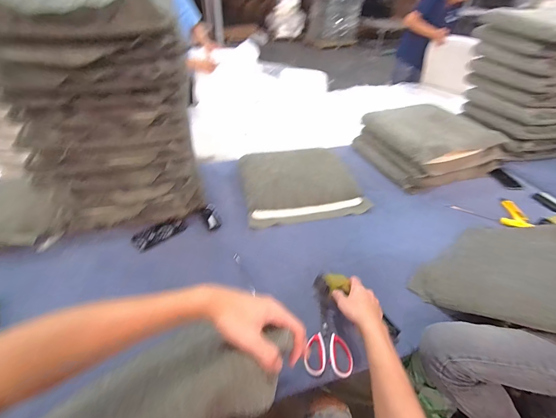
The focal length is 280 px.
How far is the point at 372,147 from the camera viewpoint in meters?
1.282

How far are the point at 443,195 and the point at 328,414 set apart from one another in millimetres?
884

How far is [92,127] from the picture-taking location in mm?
736

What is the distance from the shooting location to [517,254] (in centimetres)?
83.1

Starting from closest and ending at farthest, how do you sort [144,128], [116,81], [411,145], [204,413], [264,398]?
[204,413], [264,398], [116,81], [144,128], [411,145]

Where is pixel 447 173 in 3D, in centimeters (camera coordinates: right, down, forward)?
(66.9, -14.0, 112.4)

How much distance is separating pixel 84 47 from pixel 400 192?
1073 millimetres

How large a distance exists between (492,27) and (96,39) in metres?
1.555

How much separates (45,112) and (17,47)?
14.4 cm

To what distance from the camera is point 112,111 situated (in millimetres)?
726

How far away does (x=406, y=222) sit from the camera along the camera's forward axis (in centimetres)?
98.5

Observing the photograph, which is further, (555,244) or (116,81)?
(555,244)

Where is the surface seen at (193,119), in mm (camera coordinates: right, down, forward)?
(-664, -697, 2228)

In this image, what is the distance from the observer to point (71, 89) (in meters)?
0.657

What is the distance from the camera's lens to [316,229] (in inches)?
36.38

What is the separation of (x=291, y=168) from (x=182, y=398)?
939 millimetres

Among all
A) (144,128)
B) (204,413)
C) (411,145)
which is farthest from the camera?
(411,145)

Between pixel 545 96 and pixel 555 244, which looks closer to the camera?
pixel 555 244

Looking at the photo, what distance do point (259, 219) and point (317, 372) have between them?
504 millimetres

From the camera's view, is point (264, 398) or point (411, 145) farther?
point (411, 145)

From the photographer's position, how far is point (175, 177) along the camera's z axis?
87.5 centimetres

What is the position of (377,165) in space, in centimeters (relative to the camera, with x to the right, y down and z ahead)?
(43.4, -19.1, 123.8)

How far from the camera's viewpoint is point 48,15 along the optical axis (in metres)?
0.577
